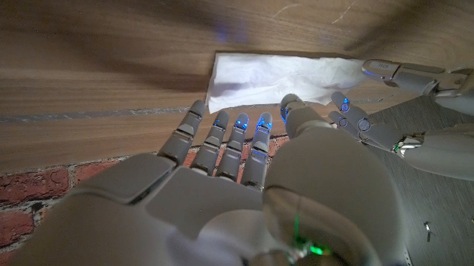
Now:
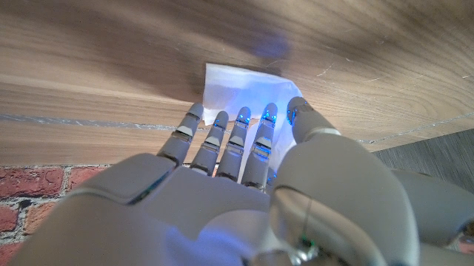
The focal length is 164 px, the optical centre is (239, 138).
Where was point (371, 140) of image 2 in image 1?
[379, 98]
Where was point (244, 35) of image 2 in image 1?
out of view
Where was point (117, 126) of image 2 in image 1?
[111, 116]
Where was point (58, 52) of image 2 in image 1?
[13, 25]
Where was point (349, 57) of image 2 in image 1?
out of view
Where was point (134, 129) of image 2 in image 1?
[130, 117]
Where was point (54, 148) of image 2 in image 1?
[50, 148]
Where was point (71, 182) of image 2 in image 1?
[77, 180]
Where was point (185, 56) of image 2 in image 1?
[174, 13]
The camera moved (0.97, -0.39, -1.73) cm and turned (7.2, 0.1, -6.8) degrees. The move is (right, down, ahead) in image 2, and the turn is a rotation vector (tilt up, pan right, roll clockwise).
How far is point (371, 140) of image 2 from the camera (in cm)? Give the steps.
In image 1: (379, 98)
Lens distortion: small
Corrected for the turn = (379, 98) rotated by (-7.2, -0.1, 6.8) degrees = (379, 136)
Shift in x = 379 - 371 = 8 px, too small to triangulate
Estimated depth ≈ 49.2 cm
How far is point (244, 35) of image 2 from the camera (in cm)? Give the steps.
In image 1: out of view, so can't triangulate
Estimated depth ≈ 11.9 cm
